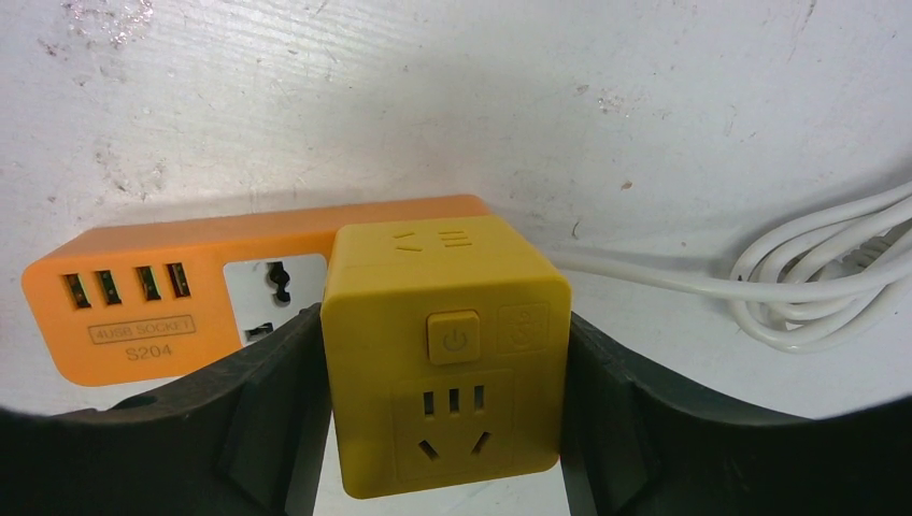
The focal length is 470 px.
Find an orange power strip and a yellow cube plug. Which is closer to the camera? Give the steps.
Orange power strip: pixel (153, 296), depth ≈ 15.7 cm
Yellow cube plug: pixel (444, 316), depth ≈ 10.3 cm
Depths: 10.3 < 15.7
Closer to the camera: yellow cube plug
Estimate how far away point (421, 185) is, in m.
0.186
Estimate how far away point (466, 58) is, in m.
0.172
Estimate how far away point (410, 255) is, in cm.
11.9
